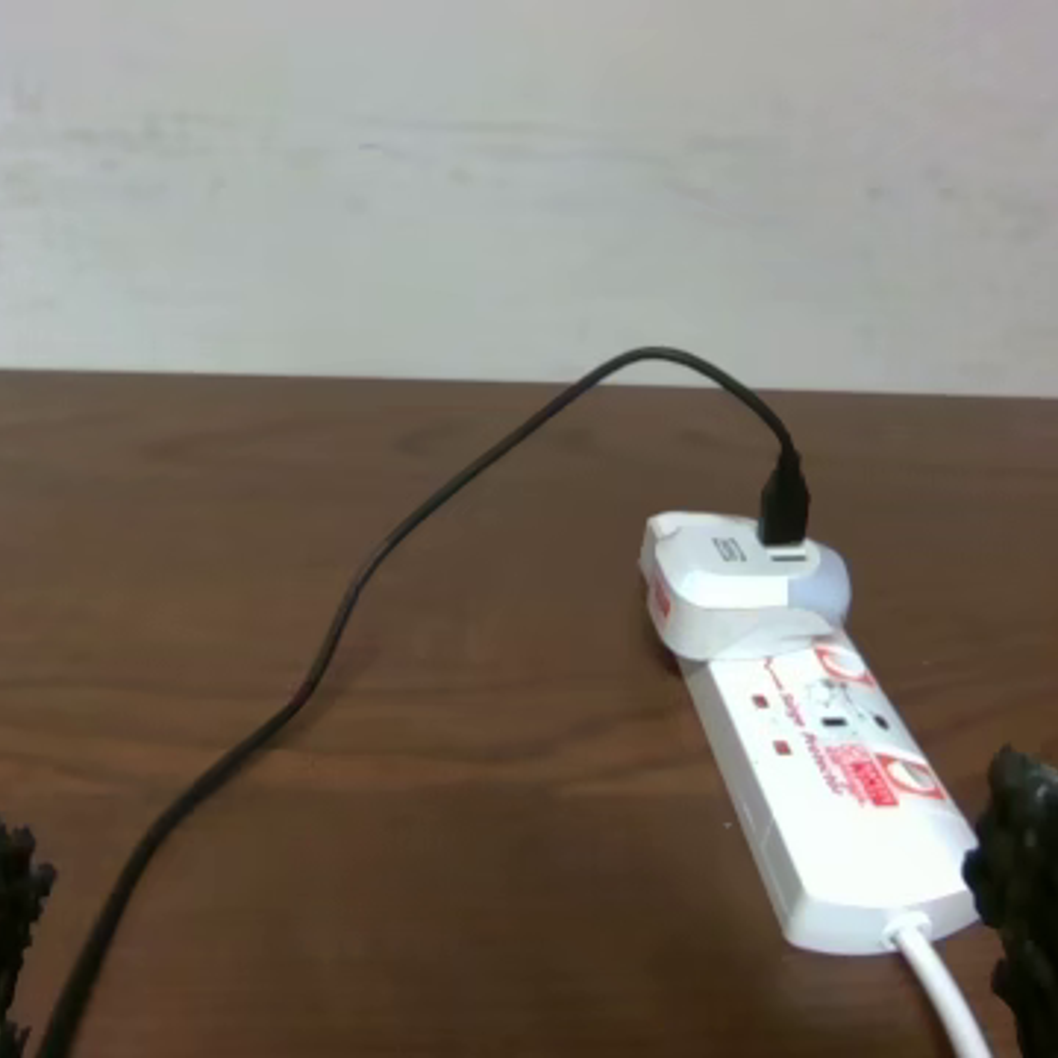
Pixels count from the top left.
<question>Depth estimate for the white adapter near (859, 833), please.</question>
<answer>11.2 in</answer>
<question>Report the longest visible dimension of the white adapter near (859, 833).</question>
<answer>6.1 in</answer>
